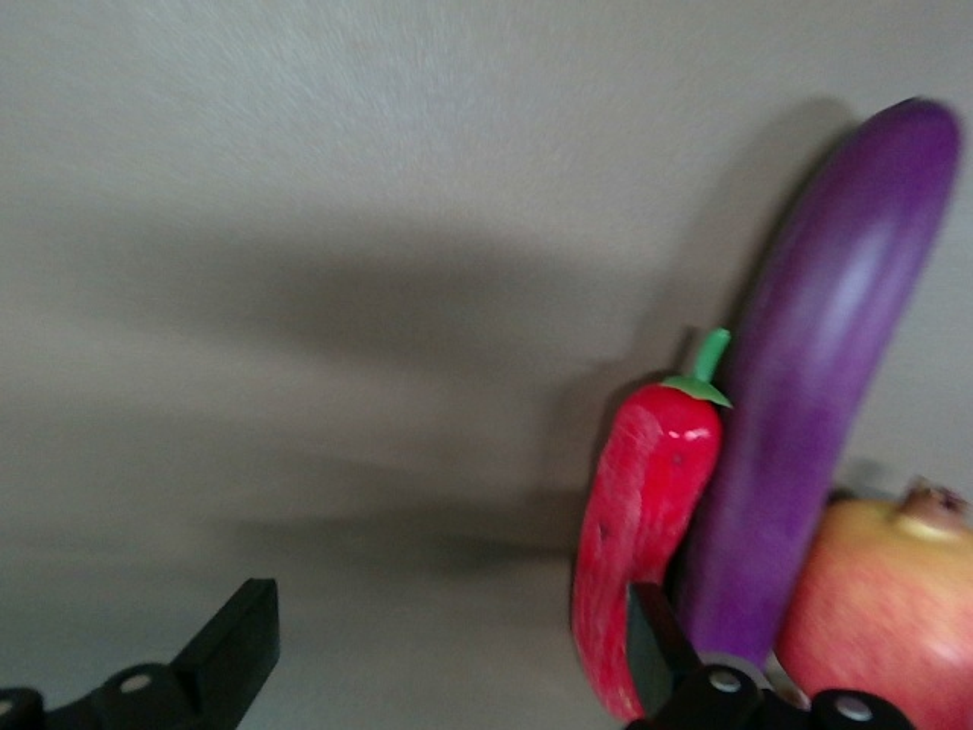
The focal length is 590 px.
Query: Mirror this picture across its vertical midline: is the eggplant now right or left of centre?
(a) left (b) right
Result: (a) left
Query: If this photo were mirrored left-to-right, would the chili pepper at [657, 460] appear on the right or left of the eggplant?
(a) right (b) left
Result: (a) right
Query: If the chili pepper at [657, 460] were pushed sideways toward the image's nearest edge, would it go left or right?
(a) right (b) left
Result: (a) right
